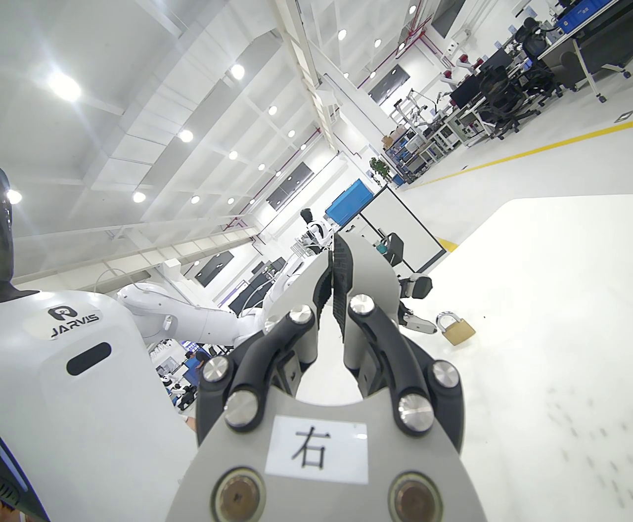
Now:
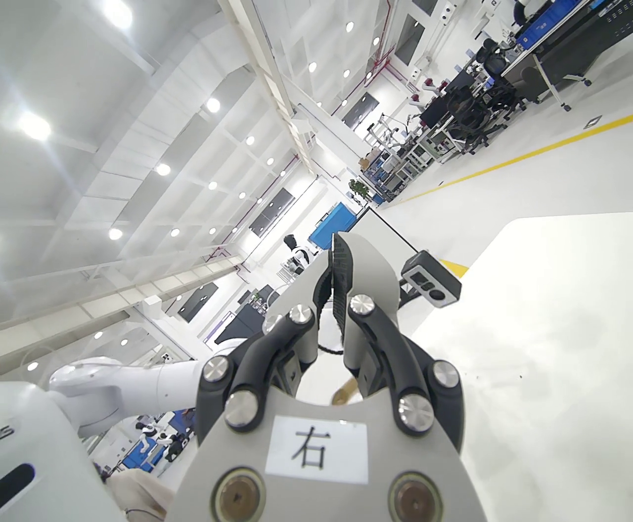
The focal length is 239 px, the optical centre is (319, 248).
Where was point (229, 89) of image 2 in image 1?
[255, 55]
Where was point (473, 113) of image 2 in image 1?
[506, 95]
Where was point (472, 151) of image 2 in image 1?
[500, 136]
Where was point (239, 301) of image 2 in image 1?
[253, 271]
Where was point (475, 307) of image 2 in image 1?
[465, 273]
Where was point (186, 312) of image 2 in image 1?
[202, 277]
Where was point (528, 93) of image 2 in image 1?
[566, 79]
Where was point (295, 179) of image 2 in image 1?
[315, 153]
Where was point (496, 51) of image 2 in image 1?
[537, 32]
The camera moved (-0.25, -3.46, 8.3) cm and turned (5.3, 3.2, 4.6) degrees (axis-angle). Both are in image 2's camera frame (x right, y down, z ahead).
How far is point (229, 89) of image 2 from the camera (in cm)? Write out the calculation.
Match in image 1: (255, 55)
Lens distortion: too large to triangulate
Depth by eye ~ 341.0 cm
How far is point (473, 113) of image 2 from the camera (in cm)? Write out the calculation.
Match in image 1: (506, 95)
Lens distortion: too large to triangulate
Depth by eye ~ 353.8 cm
